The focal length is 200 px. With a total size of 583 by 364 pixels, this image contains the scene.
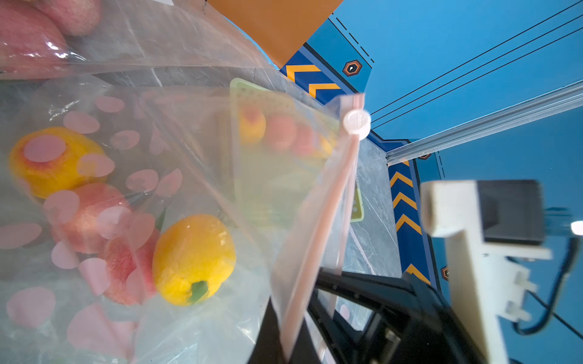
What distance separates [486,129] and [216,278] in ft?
2.815

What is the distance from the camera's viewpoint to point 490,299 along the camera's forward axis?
0.329 feet

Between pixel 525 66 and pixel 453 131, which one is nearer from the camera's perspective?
pixel 525 66

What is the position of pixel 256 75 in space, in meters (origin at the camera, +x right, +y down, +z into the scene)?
(-0.063, -0.208, 0.443)

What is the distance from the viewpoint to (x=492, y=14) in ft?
1.299

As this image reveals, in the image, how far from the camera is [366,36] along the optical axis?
44.5 cm

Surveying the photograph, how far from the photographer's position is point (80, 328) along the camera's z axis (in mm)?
195

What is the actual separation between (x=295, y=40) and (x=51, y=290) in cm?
53.1

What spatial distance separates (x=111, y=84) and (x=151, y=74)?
0.184ft

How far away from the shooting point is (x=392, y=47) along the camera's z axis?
1.521 ft

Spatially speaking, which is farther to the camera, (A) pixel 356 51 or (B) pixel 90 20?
(A) pixel 356 51

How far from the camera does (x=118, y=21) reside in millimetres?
291

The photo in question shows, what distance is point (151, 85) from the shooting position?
29.9cm

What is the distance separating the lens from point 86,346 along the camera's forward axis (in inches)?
7.75

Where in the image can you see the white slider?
(356, 123)

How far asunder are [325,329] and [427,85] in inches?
25.17

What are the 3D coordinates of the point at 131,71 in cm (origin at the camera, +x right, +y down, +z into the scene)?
(-21.4, -14.0, 28.6)

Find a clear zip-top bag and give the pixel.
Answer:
[195, 176]

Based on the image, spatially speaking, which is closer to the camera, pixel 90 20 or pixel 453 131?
pixel 90 20
